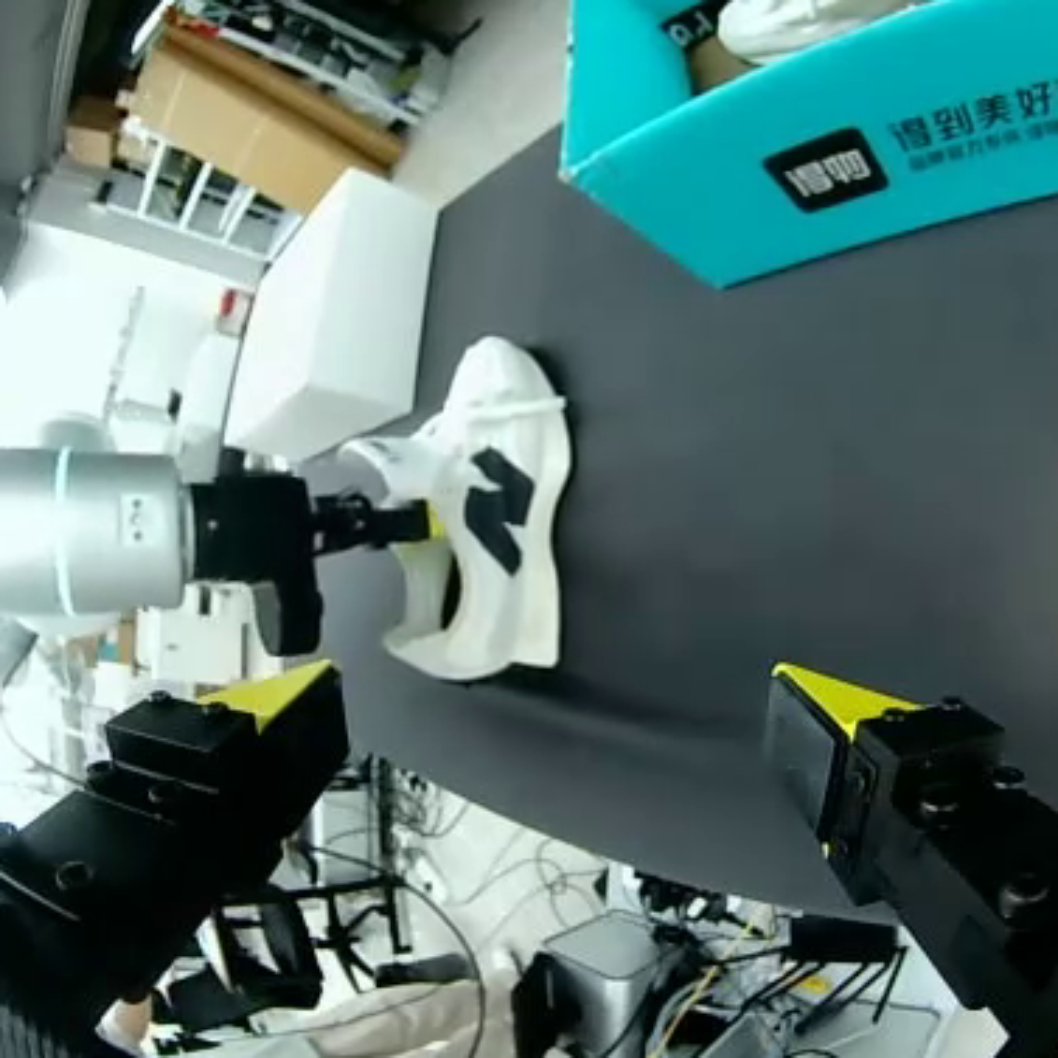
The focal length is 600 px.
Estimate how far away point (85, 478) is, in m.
0.247
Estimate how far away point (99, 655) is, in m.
3.050
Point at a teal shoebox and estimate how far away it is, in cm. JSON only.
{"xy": [764, 166], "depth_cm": 26.9}
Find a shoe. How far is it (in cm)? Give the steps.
Location: (489, 461)
Edge pixels: (449, 396), (496, 672)
Apparent size = √((496 − 449)² + (672 − 396)²) = 280 px
Real size ≈ 22.0 cm
Distance = focal length × real size / apparent size = 600 × 22.0 / 280 = 47.1 cm
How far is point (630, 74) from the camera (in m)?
0.365
